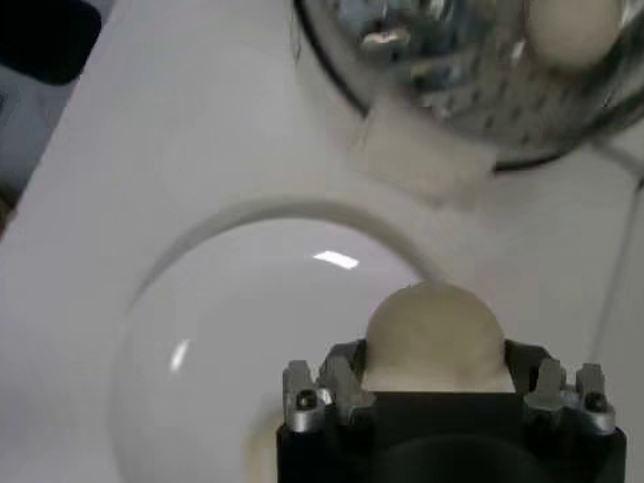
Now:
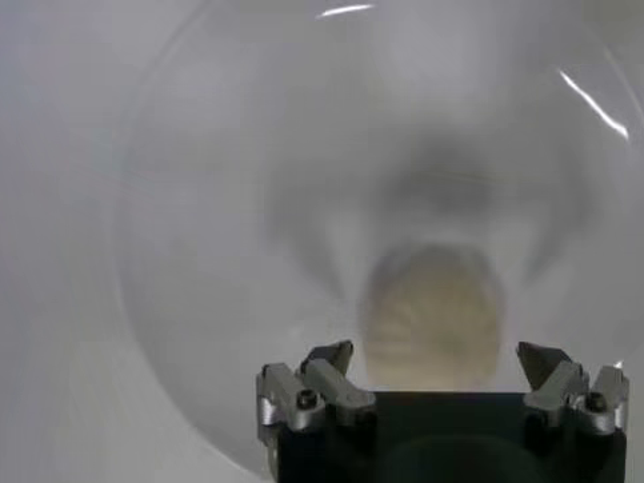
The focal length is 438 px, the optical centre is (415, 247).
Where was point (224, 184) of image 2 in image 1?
[175, 325]
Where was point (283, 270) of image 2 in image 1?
[189, 384]
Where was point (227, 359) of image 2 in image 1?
[130, 428]
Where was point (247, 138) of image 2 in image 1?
[200, 304]
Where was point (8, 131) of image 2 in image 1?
[58, 253]
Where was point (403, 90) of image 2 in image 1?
[301, 305]
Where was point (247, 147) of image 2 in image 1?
[198, 309]
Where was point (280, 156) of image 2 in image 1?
[215, 320]
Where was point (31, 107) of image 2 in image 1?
[79, 243]
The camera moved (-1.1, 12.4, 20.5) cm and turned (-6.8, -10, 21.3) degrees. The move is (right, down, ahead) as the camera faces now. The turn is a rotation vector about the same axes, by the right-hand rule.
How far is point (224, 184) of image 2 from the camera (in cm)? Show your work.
Match in image 1: (175, 325)
Lens distortion: small
With the camera's turn undone = (175, 325) rotated by (6.8, 10, -21.3) degrees = (300, 331)
Parallax in y = 331 - 184 = 147 px
Pixels from centre = 331 - 247 = 84 px
Depth = (focal length * move down - pixels from centre * move ahead) / parallax = (438 * 12.4 - 84 * 20.5) / 147 = (5431.2 - 1722) / 147 = 3709.2 / 147 = 25.2 cm
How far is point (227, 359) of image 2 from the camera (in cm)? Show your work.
Match in image 1: (130, 428)
Lens distortion: small
With the camera's turn undone = (130, 428) rotated by (6.8, 10, -21.3) degrees = (301, 425)
Parallax in x = 301 - 227 = 74 px
Pixels from centre = 301 - 415 = -114 px
Depth = (focal length * move right - pixels from centre * move ahead) / parallax = (438 * (-1.1) - (-114) * 20.5) / 74 = (-481.8 - (-2337)) / 74 = 1855.2 / 74 = 25.1 cm
